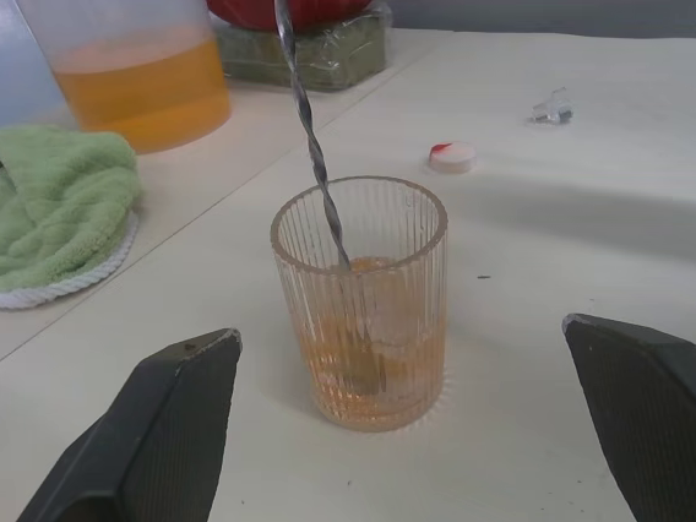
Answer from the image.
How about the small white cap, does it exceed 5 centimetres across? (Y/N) N
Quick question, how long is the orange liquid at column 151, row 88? About 14.9 centimetres
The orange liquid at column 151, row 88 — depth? About 44.7 centimetres
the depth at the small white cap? About 38.8 centimetres
